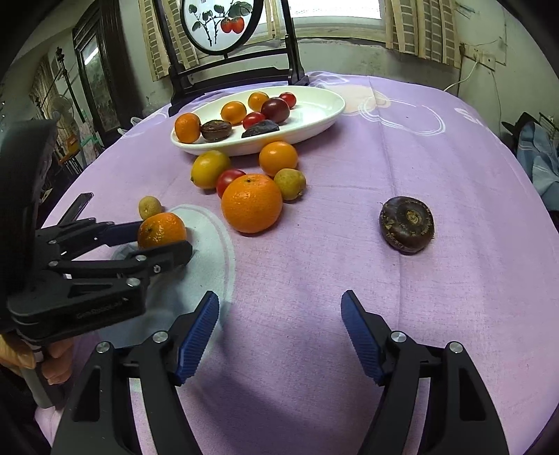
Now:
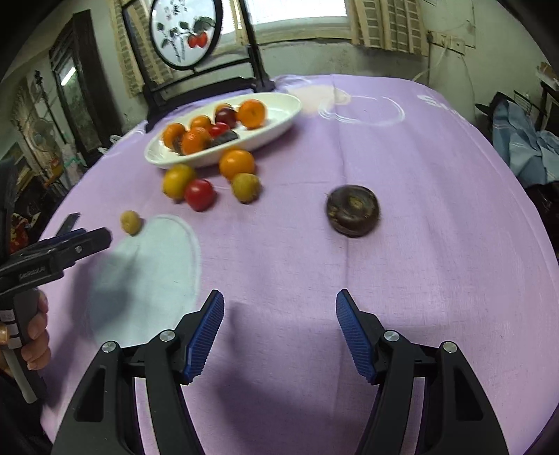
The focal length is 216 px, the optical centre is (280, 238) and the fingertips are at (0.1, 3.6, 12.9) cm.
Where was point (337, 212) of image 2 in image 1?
[394, 225]
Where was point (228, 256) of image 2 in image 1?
[269, 263]
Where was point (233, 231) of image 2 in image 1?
[274, 233]
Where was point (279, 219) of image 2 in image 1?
[328, 225]
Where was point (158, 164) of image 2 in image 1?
[186, 148]
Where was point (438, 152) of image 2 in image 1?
[479, 170]
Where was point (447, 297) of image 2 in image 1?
[490, 326]
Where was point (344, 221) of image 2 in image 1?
[400, 236]
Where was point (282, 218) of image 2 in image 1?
[331, 224]
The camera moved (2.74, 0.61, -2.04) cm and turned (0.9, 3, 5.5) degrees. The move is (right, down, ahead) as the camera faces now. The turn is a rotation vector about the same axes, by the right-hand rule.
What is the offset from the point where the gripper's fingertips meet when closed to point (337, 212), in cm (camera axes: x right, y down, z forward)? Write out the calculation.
Match in image 1: (394, 225)
Lens distortion: too large to triangulate
Depth ~ 15.7 cm
Right of the camera ~ 4.3 cm
Down from the camera ~ -2.0 cm
Offset = (right, down, depth) - fingertips = (4.3, -2.0, 15.7) - (0.1, 3.6, 12.9) = (4.2, -5.6, 2.8) cm
Would closing now pinch that exact spot? no
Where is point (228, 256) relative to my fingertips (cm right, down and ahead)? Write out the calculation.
Match in image 1: (269, 263)
Lens distortion: small
Corrected for the turn = (269, 263) rotated by (-0.9, -3, -5.5) degrees = (260, 268)
Parallax in x = 260 - 228 = 32 px
Pixels from centre = 260 - 280 = -20 px
Depth = (focal length * move right - pixels from centre * move ahead) / parallax = (216 * 2.74 - (-20) * (-2.04)) / 32 = (591.84 - 40.8) / 32 = 551.04 / 32 = 17.2 cm
Right of the camera = (x - centre x) * depth / focal length = (228 - 280) * 17.2 / 216 = -4.1 cm
Down from the camera = (y - centre y) * depth / focal length = (256 - 238) * 17.2 / 216 = 1.4 cm
Offset = (right, down, depth) - fingertips = (-4.1, 1.4, 17.2) - (0.1, 3.6, 12.9) = (-4.2, -2.2, 4.3) cm
Would closing now pinch that exact spot? no
